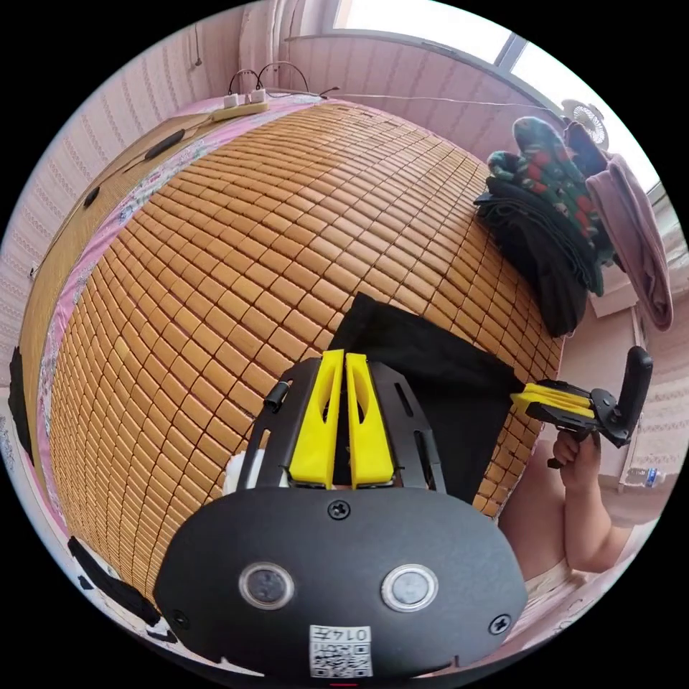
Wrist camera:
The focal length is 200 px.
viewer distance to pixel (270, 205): 23 cm
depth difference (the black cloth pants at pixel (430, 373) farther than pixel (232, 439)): 4 cm
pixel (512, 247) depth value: 24 cm
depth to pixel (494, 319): 23 cm
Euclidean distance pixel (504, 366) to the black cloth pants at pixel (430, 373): 11 cm
